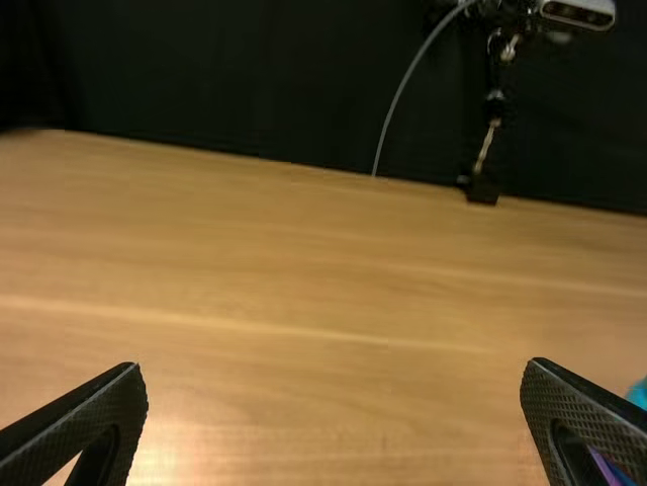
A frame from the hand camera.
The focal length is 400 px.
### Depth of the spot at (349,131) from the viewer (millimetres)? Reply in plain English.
From the viewpoint of this photo, the spot at (349,131) is 689 millimetres away.

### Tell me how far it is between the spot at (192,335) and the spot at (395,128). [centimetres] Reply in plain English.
The spot at (192,335) and the spot at (395,128) sit about 53 centimetres from each other.

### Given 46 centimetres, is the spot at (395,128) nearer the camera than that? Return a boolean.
false

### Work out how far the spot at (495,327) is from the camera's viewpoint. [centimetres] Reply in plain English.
The estimated depth of the spot at (495,327) from the camera is 35 centimetres.

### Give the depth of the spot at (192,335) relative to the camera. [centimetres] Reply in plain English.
The camera is separated from the spot at (192,335) by 29 centimetres.

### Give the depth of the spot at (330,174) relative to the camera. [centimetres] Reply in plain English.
The spot at (330,174) lies at roughly 60 centimetres from the camera.

